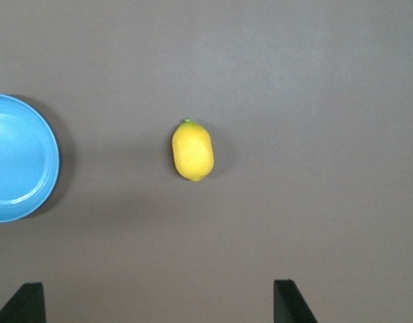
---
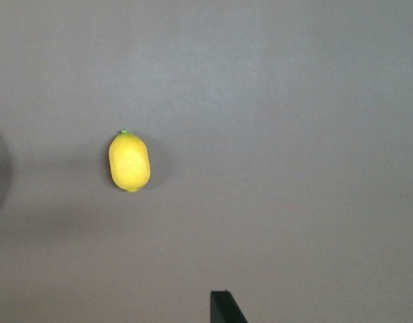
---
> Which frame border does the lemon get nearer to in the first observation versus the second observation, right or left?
Right.
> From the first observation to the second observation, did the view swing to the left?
No.
